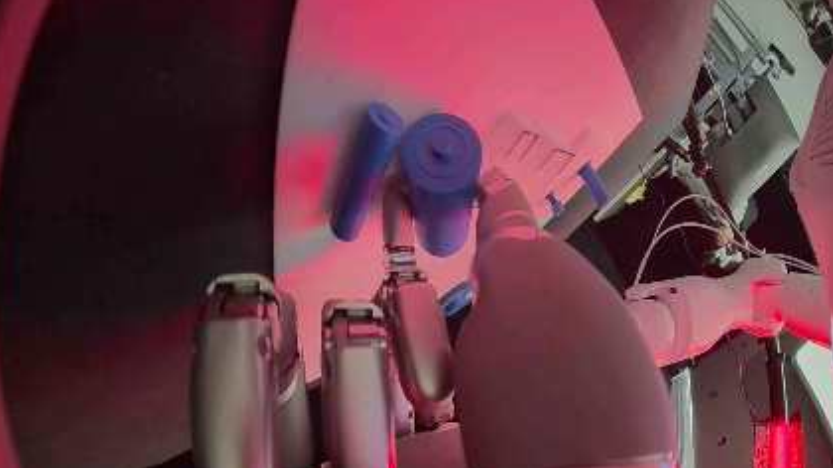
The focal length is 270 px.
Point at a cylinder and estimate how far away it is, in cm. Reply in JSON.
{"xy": [379, 133], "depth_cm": 7.9}
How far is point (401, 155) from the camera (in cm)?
10.1
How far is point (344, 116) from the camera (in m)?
0.081
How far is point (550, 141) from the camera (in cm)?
15.0
